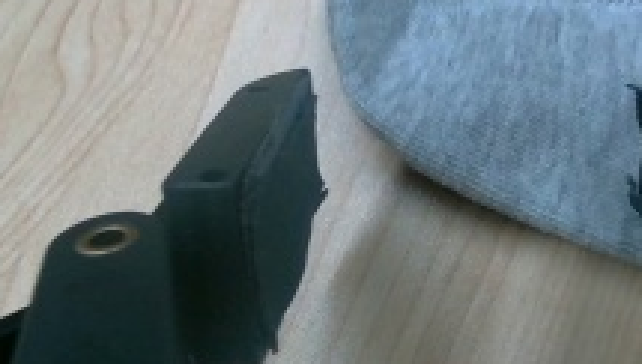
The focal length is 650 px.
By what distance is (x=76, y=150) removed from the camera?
0.458ft

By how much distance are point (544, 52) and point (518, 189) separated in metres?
0.026

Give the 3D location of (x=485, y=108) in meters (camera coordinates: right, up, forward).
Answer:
(0.028, 0.012, 0.106)

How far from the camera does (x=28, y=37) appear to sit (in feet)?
0.507

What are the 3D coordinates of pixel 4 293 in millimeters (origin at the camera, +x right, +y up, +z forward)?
(-56, -20, 131)

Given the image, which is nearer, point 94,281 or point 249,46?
point 94,281

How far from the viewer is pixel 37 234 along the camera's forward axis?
134 mm

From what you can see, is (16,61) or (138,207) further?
(16,61)

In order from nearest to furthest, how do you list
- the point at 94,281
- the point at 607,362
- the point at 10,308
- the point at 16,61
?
the point at 94,281
the point at 607,362
the point at 10,308
the point at 16,61

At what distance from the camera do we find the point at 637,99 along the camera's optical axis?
0.305 feet

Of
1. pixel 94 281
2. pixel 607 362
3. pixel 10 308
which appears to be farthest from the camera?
pixel 10 308

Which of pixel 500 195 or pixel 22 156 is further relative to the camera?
pixel 22 156

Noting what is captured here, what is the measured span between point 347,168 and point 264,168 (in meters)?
0.042

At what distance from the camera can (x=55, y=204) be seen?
13.6cm

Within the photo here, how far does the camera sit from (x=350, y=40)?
0.116 meters

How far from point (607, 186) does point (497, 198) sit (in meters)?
0.018

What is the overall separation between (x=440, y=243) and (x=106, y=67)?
0.082m

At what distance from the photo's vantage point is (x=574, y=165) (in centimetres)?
10.0

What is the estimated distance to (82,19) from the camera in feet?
0.503

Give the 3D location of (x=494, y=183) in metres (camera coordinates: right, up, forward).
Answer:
(0.028, 0.000, 0.104)

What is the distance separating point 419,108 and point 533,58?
0.86 inches

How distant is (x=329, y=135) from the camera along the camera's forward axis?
0.402 feet

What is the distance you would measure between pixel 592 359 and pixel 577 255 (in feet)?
0.055
